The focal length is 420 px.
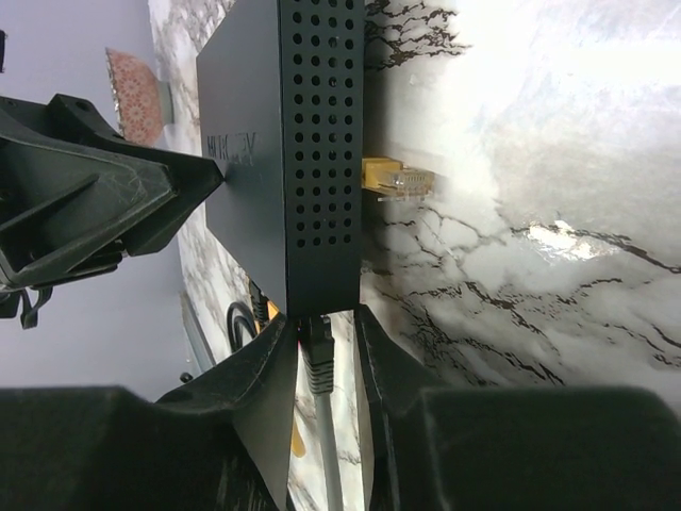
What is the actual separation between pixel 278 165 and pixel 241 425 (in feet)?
0.25

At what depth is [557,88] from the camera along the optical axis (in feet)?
0.27

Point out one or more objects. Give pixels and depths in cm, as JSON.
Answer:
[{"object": "grey plug", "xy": [317, 357], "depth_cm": 14.3}]

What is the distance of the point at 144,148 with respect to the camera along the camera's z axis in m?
0.21

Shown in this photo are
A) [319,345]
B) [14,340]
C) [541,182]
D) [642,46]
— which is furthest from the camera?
[14,340]

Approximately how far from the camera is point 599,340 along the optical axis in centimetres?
8.4

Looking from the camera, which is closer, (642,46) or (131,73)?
(642,46)

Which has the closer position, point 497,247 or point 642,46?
point 642,46

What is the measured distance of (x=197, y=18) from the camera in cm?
31.5

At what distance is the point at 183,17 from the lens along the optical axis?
35.7 centimetres

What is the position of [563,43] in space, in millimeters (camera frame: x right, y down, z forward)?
(43, -42, 80)

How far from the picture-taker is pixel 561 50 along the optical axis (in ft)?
0.26

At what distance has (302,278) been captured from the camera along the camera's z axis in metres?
0.13

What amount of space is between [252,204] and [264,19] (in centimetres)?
6.0

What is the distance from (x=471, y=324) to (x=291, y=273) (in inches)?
2.14

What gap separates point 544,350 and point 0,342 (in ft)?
2.56

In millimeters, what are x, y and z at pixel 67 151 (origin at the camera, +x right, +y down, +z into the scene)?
(-115, -44, 173)

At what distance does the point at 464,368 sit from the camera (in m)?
0.12
